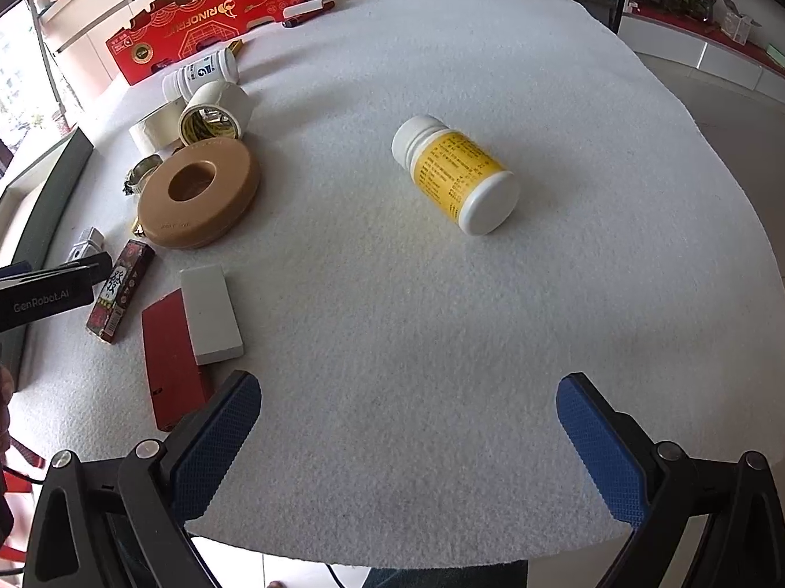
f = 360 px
Judging by the image, how wide do you think the white bottle seen at 465,182 is, in cm? Return JSON. -> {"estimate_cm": 3.1}
Which has the larger distance to the camera, the small red box seen at 228,2 or the white bottle seen at 465,182? Return JSON. -> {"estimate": "small red box"}
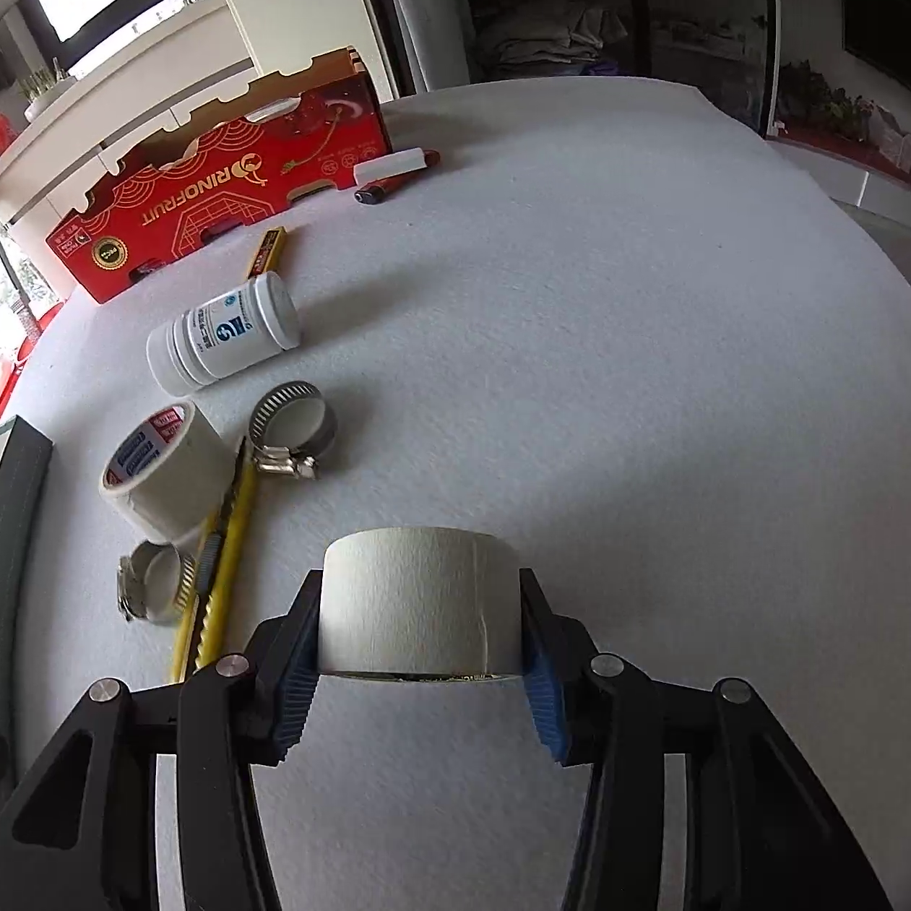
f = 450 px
Which has the larger distance to the camera, the metal hose clamp seen at 293,459 or the red fruit box seen at 245,156? Return JSON. -> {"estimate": "red fruit box"}
